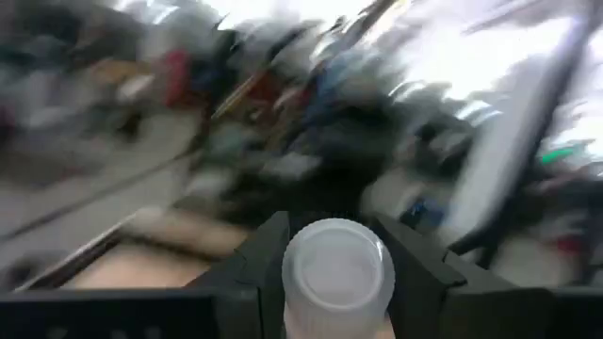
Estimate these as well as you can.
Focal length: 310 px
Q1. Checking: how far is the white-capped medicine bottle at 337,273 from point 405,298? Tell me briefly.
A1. Approximately 18 mm.

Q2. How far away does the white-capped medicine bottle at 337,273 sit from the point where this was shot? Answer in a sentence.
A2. I'd say 81 mm.

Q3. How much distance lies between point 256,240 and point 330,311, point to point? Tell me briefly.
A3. Approximately 26 mm.

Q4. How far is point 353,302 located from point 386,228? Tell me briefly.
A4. About 25 mm, straight-line.

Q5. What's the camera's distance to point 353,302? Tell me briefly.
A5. 77 mm from the camera.

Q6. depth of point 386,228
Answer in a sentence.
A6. Its depth is about 91 mm.

